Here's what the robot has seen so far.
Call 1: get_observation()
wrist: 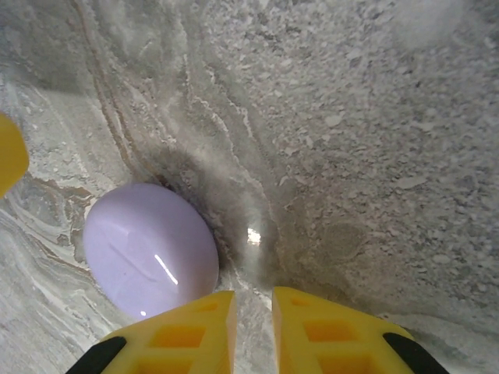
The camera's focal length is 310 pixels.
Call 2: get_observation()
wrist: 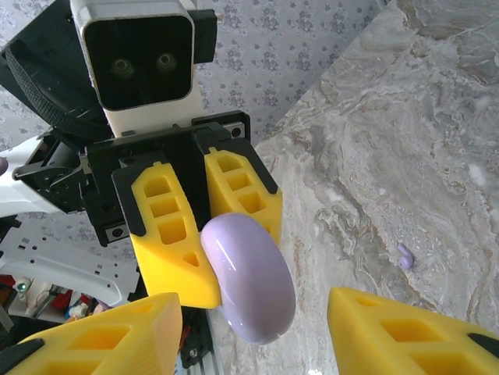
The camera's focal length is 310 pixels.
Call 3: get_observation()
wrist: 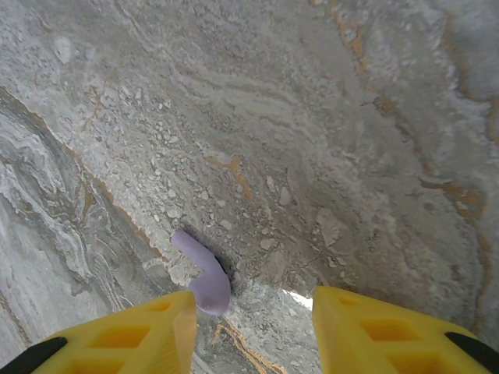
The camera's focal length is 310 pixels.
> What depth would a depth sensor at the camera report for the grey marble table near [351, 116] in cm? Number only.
8.0
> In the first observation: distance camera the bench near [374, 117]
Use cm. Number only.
6.9
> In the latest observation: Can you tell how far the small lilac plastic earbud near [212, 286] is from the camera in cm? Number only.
10.3
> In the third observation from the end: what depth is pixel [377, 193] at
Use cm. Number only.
7.4
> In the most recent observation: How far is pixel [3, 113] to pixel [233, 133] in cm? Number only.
13.3
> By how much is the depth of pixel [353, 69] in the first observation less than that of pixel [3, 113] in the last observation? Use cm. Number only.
8.4
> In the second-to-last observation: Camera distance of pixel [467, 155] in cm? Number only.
38.0
